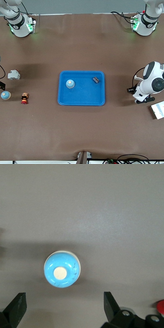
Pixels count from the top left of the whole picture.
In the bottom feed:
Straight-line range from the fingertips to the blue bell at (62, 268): five centimetres.
